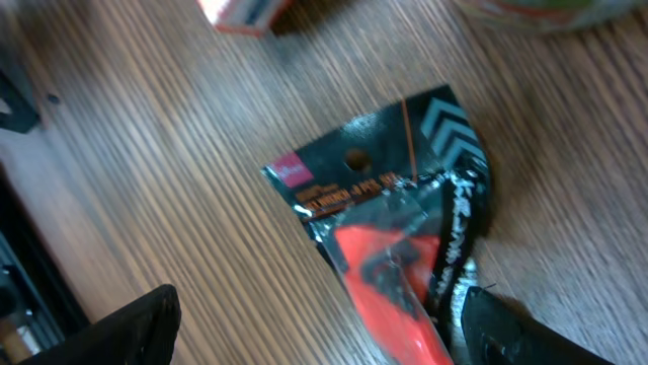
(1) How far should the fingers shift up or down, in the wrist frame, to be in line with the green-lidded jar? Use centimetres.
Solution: Moving 7.6 cm up aligns it.
